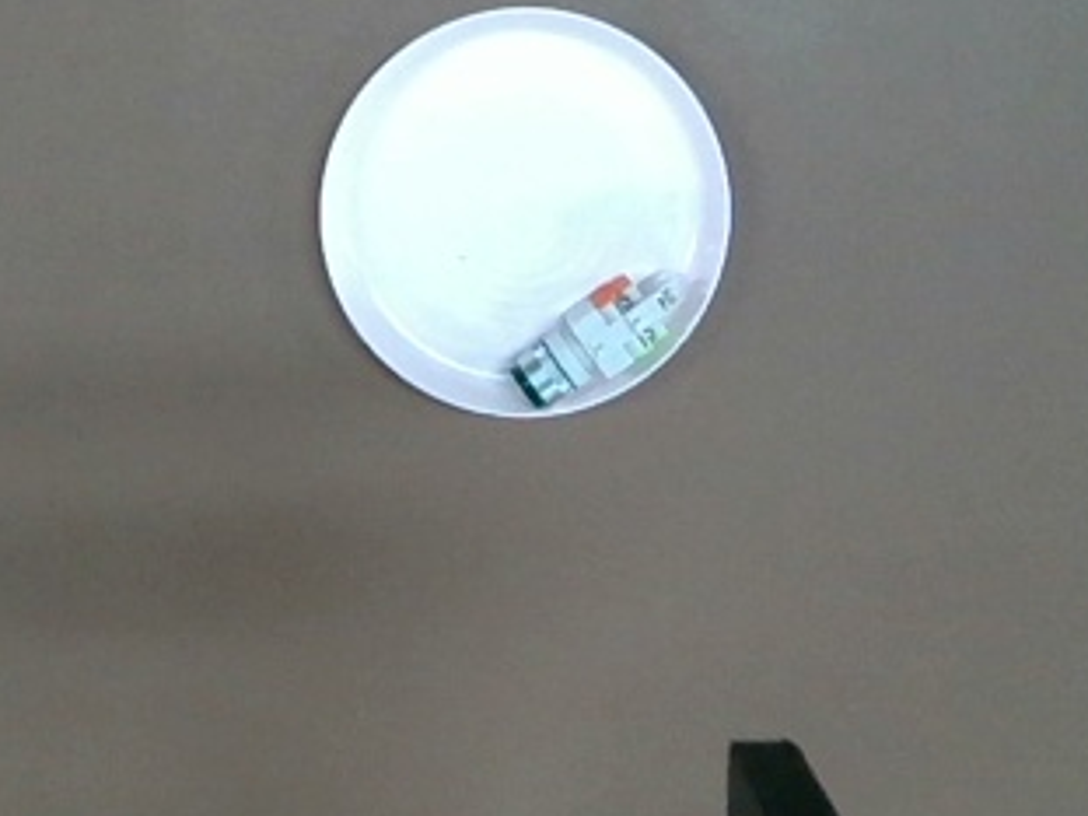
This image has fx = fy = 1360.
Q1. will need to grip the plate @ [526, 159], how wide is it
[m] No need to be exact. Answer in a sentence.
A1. For the plate @ [526, 159], the width is 0.18 meters.

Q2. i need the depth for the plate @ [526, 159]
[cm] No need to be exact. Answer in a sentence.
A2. From the lens, the plate @ [526, 159] is about 62 centimeters away.

